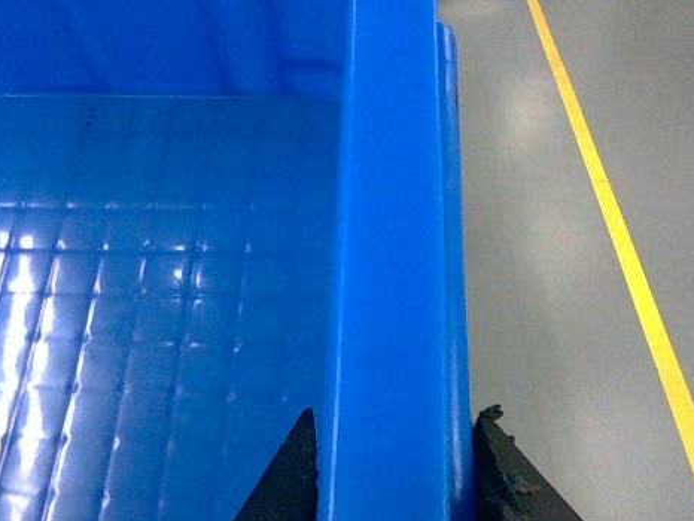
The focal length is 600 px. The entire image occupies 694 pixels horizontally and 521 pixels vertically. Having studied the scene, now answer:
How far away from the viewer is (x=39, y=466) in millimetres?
220

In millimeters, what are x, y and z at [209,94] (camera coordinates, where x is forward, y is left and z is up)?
(291, 67, 81)

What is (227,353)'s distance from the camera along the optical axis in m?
0.238

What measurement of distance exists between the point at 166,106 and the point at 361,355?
0.248m

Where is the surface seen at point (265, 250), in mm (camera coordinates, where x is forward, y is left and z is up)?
(257, 35, 4)

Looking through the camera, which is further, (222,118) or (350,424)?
(222,118)

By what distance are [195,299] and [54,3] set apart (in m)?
0.134

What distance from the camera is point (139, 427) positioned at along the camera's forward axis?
0.742ft

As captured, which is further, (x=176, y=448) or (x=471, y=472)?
(x=176, y=448)

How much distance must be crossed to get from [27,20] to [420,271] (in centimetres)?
24.8

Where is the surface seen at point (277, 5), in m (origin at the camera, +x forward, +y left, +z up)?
(0.235, 0.027, 0.099)

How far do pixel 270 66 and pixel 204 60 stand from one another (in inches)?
1.18

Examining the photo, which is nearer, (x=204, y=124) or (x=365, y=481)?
(x=365, y=481)

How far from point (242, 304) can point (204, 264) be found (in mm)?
26

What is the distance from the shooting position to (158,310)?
24.8 centimetres

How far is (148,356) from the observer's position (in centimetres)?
23.9

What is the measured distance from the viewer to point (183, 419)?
22.7 cm

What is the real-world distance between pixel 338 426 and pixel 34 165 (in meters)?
0.263

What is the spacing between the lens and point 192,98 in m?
0.293

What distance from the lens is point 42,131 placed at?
11.27 inches

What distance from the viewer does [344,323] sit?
0.079m
